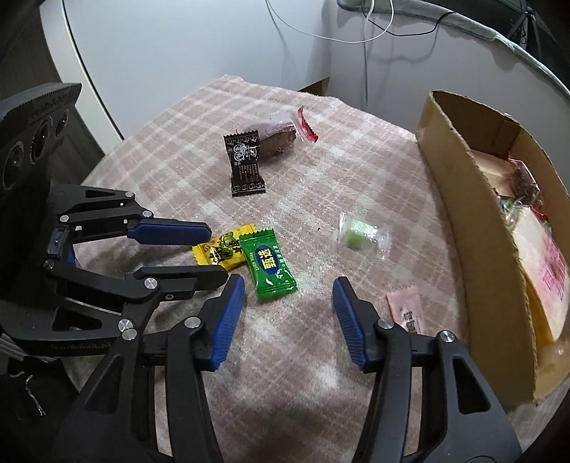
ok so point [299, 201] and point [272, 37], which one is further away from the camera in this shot point [272, 37]
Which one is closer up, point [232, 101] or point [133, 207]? point [133, 207]
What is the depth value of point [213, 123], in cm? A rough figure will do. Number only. 24
